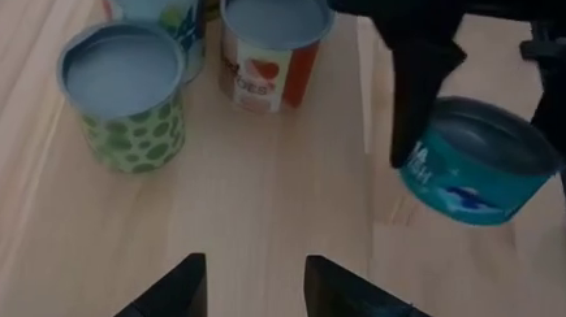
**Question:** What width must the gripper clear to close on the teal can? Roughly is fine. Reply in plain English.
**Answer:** About 6 cm.

